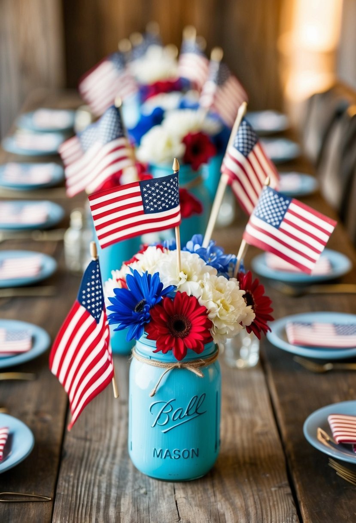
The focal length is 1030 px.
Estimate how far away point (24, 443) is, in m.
1.26
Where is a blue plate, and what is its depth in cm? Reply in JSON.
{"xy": [302, 277], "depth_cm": 178.7}
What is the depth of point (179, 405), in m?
1.19
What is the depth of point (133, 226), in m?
1.26
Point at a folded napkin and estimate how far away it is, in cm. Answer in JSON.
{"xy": [290, 268], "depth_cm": 181.6}
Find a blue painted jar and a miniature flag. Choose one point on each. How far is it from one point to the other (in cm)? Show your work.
Blue painted jar: pixel (174, 414), depth ≈ 119.6 cm
Miniature flag: pixel (84, 346), depth ≈ 122.9 cm
Gap across the image ≈ 13.2 cm
Depth gap = 122.9 − 119.6 = 3.3 cm
Straight-line distance = √(gap across the image² + depth gap²) = √(13.2² + 3.3²) = 13.6 cm
